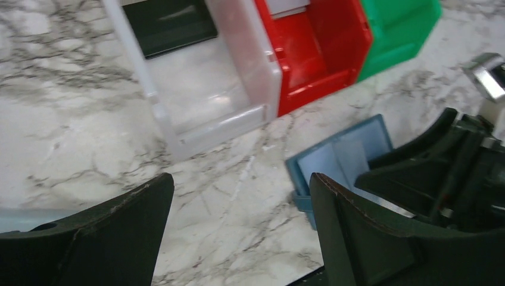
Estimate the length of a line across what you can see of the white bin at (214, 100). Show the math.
Actual size ≈ 11.8 cm
Edge pixels: (140, 81), (263, 27)
Size in pixels = √((263 - 140)² + (81 - 27)²) = 134 px
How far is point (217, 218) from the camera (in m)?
0.298
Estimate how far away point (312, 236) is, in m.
0.341
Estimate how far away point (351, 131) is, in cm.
35.6
